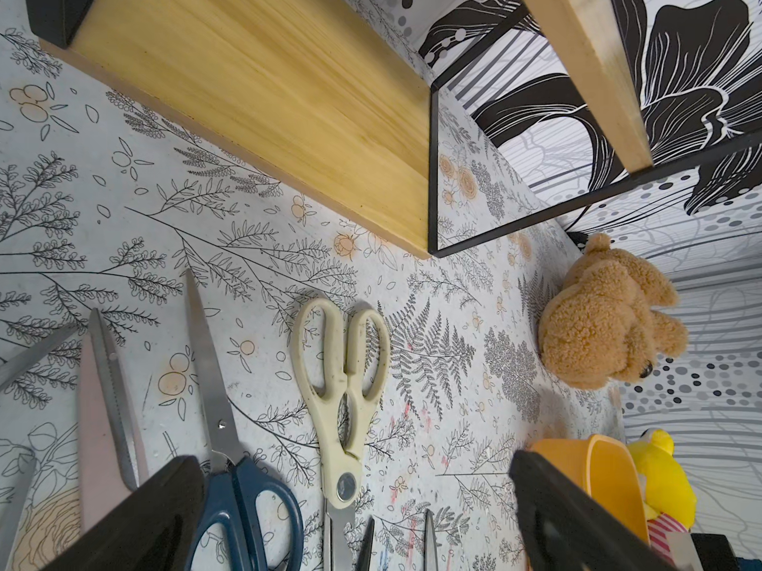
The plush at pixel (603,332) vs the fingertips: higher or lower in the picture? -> higher
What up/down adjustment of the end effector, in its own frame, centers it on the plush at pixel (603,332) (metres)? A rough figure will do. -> 0.13 metres down
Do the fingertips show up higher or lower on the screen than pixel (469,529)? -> higher
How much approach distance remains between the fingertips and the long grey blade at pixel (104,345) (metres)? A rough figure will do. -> 0.06 metres
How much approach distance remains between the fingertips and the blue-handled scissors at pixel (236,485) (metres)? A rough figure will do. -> 0.04 metres
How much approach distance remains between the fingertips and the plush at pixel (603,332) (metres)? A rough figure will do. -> 0.25 metres
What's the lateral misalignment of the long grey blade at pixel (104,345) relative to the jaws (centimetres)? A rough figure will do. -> 11 centimetres to the left
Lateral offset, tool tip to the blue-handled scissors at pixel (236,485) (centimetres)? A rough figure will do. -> 6 centimetres to the left
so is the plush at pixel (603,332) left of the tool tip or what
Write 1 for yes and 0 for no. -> 0
